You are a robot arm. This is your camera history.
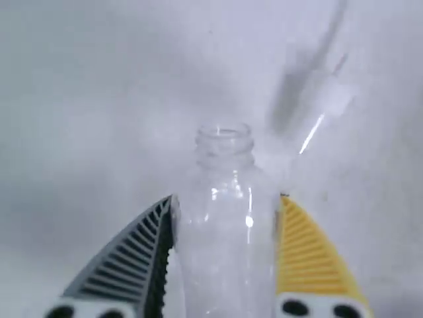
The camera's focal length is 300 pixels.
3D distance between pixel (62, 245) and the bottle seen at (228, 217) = 0.122 metres
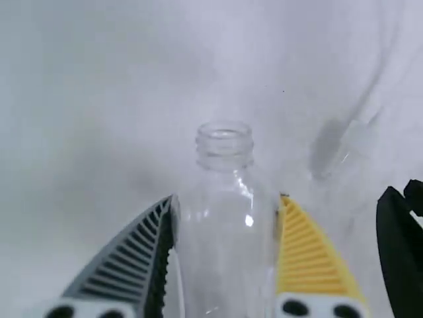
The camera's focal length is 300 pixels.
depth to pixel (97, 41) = 0.212 metres
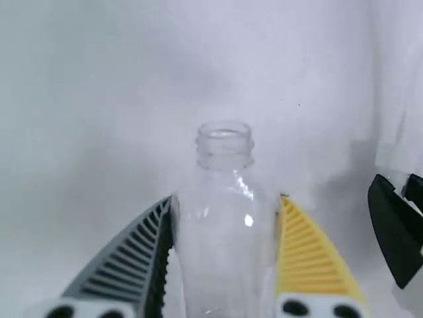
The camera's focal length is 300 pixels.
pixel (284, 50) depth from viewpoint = 0.193 metres
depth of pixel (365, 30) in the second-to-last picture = 0.198 metres
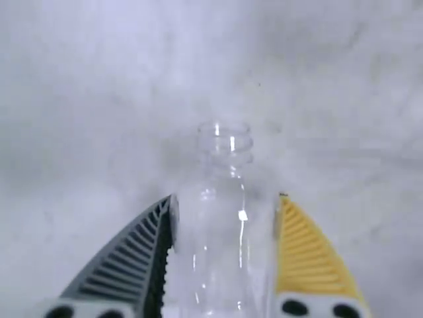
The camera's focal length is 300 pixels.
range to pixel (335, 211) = 0.135 metres
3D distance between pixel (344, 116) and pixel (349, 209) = 0.043 metres
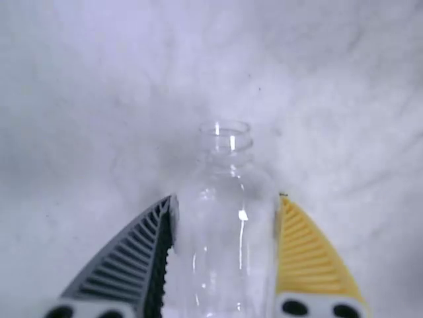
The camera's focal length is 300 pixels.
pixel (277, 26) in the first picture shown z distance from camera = 0.150 metres
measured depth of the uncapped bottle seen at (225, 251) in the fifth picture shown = 0.135 metres
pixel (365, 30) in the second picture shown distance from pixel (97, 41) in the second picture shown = 0.184 metres
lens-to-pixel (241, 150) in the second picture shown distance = 0.204 metres
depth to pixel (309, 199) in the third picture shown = 0.200 metres
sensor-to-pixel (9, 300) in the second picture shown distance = 0.244 metres
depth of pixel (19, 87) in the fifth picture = 0.124 metres
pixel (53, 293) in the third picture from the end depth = 0.223 metres
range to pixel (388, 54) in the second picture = 0.198 metres
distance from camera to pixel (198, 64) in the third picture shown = 0.199 metres
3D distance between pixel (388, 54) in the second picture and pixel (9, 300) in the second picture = 0.341 metres
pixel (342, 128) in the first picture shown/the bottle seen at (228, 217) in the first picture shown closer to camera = The bottle seen at (228, 217) in the first picture shown
